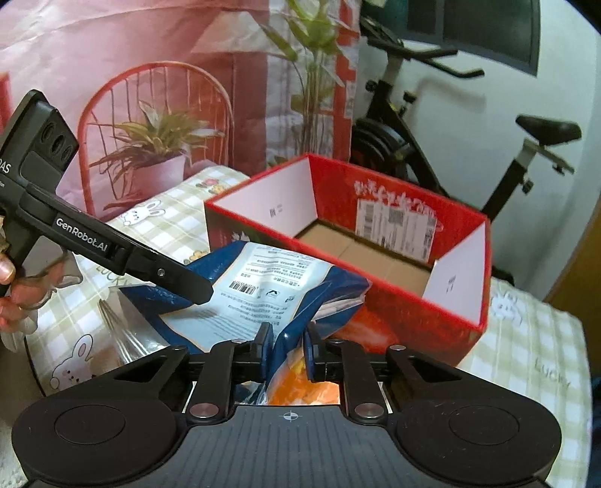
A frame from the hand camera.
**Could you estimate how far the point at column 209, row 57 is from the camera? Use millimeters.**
Estimated at 528 millimeters.

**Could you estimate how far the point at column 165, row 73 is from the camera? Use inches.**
I'd estimate 19.1 inches.

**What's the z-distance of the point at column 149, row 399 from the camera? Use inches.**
Roughly 2.2 inches from the viewpoint.

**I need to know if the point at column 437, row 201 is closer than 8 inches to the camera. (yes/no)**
no

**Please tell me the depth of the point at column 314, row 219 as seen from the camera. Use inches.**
It's about 19.2 inches away.

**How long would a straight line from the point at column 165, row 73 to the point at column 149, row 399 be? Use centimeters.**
They're about 67.7 centimeters apart.

